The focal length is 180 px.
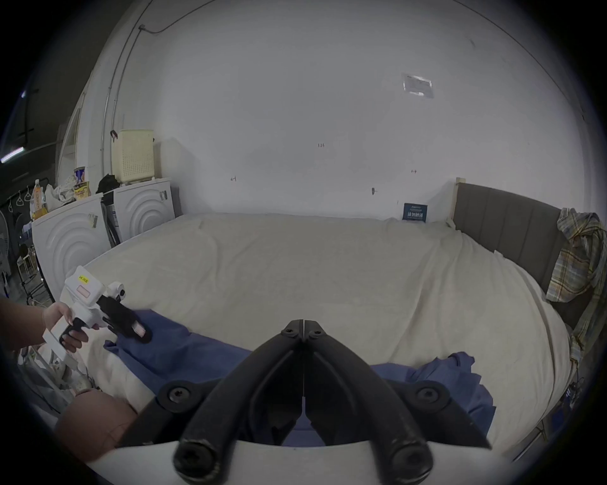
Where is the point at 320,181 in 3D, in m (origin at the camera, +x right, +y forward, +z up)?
(0.106, 1.110, 0.397)

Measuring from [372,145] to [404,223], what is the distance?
0.520m

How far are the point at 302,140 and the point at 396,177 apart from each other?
0.644m

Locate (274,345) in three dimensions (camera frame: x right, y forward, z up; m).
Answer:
(-0.014, 0.079, -0.051)

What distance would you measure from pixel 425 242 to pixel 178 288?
91.7 cm

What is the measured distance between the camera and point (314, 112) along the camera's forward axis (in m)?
0.951

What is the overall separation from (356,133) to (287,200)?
637 mm

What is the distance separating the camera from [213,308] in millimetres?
348

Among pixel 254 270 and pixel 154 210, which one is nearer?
pixel 254 270

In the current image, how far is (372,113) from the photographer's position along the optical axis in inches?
34.69

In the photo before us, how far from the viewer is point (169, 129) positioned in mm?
1151

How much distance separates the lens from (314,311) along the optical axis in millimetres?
355

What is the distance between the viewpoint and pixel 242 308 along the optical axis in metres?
0.356

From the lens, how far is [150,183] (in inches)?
39.09

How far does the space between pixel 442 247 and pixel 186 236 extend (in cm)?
114.6

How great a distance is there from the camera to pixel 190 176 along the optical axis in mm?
1283

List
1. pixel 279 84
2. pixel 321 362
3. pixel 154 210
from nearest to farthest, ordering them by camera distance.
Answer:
pixel 321 362
pixel 279 84
pixel 154 210

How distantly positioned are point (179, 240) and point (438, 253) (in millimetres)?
1098

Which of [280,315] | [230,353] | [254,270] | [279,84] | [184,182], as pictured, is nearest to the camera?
[230,353]

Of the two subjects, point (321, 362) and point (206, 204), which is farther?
point (206, 204)

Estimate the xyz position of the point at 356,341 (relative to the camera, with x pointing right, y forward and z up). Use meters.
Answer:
(0.094, 0.278, -0.174)

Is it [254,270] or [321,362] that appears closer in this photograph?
[321,362]

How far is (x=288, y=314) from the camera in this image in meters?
0.347
